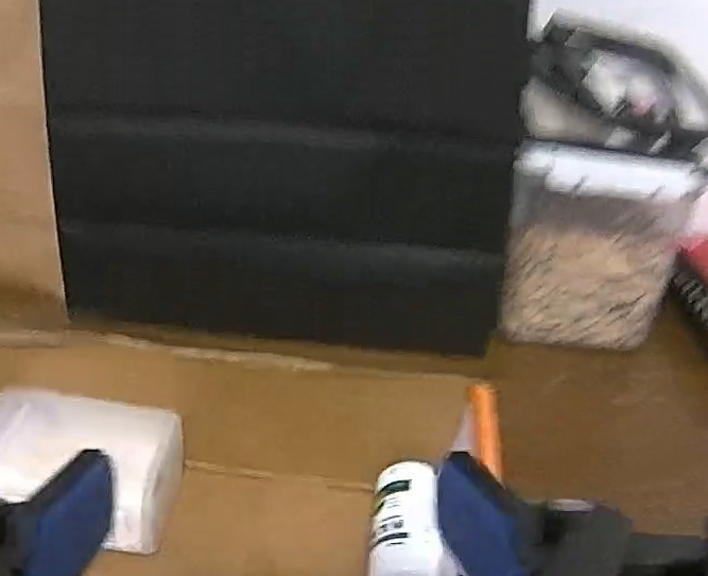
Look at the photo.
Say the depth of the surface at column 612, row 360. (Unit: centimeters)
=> It's 45.5 cm away.
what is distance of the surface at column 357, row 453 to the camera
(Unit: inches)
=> I'd say 13.4 in.
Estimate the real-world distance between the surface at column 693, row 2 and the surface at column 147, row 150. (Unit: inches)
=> Around 13.7 in, point to point.
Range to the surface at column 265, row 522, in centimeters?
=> I'd say 33.8 cm.
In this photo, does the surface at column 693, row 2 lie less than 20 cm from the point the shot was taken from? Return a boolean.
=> false
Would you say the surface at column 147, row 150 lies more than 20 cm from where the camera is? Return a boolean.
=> true
